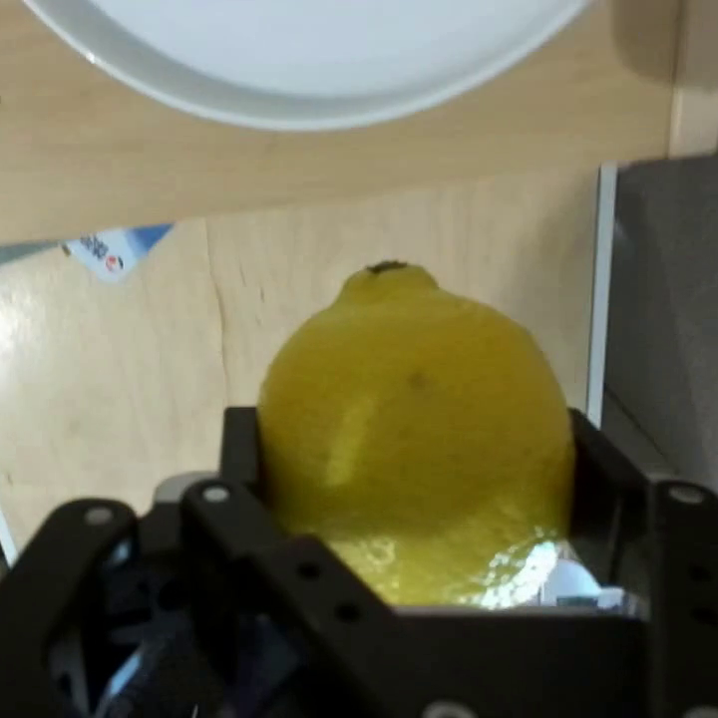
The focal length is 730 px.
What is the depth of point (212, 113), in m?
0.266
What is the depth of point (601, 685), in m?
0.085
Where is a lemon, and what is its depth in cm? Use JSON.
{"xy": [415, 427], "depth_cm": 13.0}
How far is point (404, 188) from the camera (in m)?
0.298
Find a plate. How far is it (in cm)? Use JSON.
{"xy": [299, 66], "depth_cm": 26.9}
